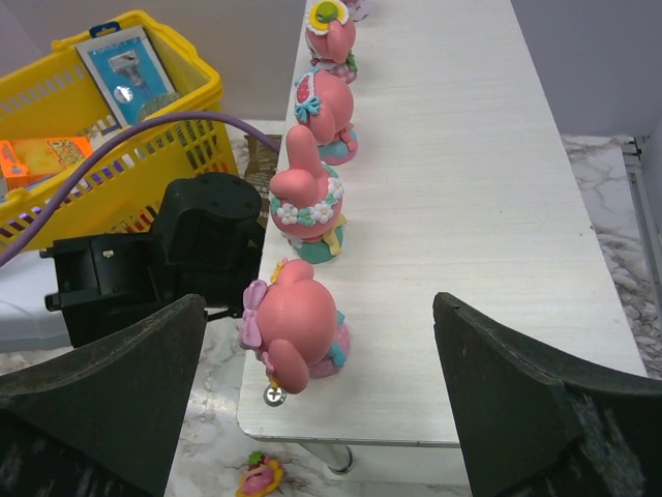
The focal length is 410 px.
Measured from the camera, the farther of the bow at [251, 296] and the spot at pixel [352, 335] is the spot at pixel [352, 335].
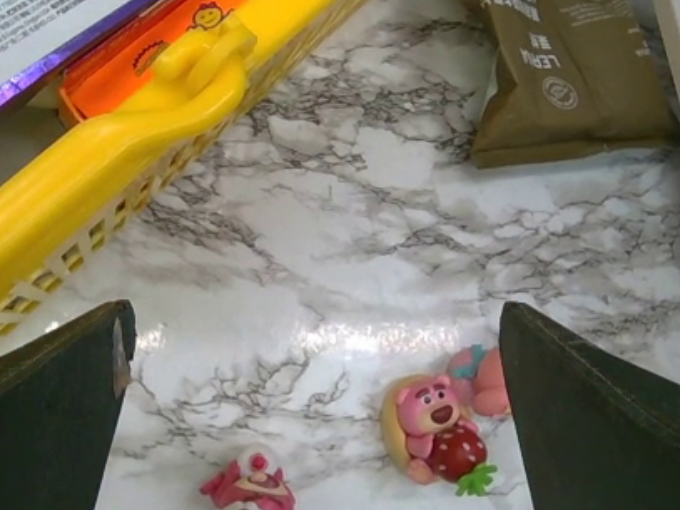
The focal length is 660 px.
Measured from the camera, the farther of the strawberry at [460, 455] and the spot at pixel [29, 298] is the strawberry at [460, 455].
